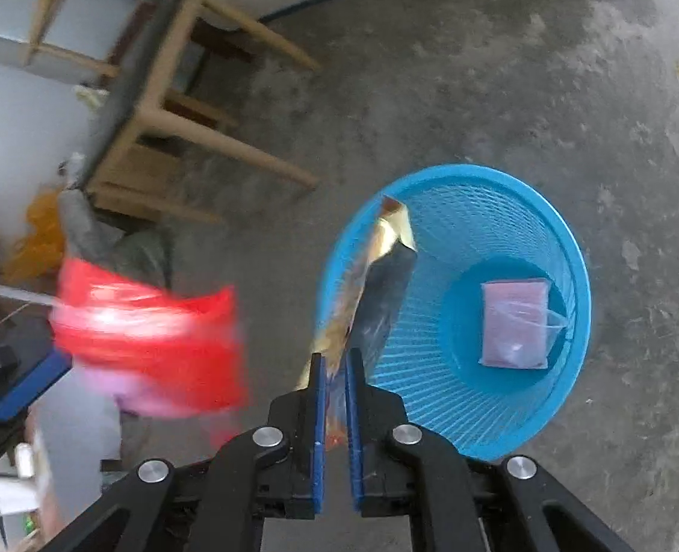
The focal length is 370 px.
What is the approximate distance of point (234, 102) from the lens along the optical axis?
3.566 feet

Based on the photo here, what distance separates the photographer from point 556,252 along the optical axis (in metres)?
0.28

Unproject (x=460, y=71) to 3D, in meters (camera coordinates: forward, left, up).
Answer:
(0.548, -0.211, 0.353)

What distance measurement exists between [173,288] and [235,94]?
0.68 meters

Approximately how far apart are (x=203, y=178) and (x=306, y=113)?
0.48m

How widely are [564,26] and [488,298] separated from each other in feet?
1.55

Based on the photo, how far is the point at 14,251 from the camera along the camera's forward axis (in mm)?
1241

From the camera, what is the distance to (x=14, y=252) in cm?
123.7

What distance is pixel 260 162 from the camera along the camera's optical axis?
0.63 m

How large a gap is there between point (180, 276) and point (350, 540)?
911 millimetres

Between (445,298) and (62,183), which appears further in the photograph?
(62,183)

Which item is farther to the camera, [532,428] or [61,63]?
[61,63]

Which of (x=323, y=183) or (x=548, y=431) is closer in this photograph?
(x=548, y=431)

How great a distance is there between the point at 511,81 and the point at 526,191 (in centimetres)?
36.6

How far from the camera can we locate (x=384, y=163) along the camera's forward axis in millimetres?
629

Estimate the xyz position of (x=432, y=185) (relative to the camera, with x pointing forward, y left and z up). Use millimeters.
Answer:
(315, -83, 80)

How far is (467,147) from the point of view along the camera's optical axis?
52.5 cm

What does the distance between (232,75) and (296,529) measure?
137.8 cm

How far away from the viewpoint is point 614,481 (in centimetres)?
30.1

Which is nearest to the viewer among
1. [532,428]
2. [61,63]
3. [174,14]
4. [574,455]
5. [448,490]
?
[448,490]

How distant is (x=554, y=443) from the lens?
368 millimetres

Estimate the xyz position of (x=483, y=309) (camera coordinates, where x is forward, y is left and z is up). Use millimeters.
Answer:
(454, -186, -43)

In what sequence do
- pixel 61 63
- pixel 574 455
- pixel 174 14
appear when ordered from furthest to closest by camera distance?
pixel 61 63
pixel 174 14
pixel 574 455
